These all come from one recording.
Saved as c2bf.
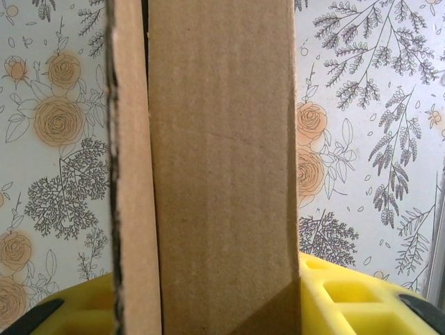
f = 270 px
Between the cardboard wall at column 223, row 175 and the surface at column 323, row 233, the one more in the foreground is the cardboard wall at column 223, row 175.
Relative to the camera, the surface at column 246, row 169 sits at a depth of 6.8 cm.
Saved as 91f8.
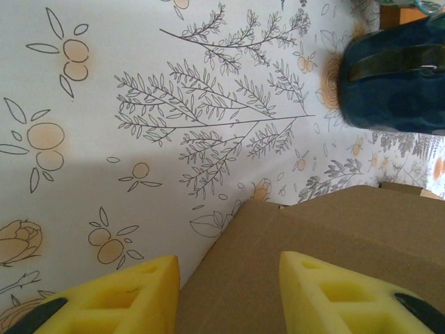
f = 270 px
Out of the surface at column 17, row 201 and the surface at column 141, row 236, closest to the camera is the surface at column 17, row 201.
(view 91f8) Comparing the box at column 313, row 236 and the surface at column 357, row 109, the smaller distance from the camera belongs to the box at column 313, row 236.
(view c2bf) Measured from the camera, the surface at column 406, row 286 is 20.8 cm away.
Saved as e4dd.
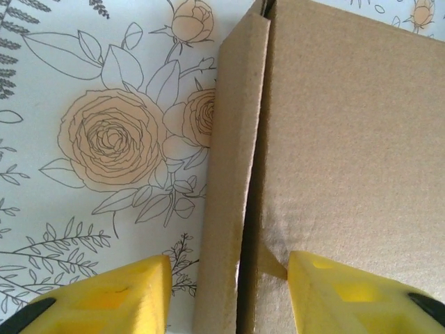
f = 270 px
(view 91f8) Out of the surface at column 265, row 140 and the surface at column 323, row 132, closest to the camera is the surface at column 265, row 140.
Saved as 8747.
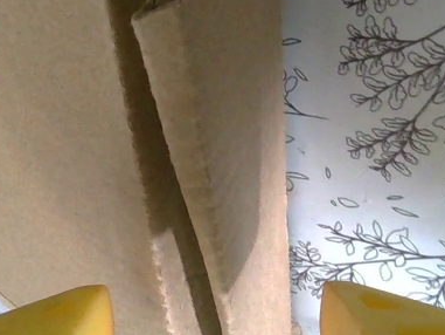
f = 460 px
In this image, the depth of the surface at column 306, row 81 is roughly 10.4 cm.
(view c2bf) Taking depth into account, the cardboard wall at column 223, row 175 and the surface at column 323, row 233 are 16.9 cm apart.
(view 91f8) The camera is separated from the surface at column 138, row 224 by 14.0 cm.
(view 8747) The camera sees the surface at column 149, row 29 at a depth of 6.1 cm.
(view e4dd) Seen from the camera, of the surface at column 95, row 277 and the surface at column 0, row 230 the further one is the surface at column 0, row 230.
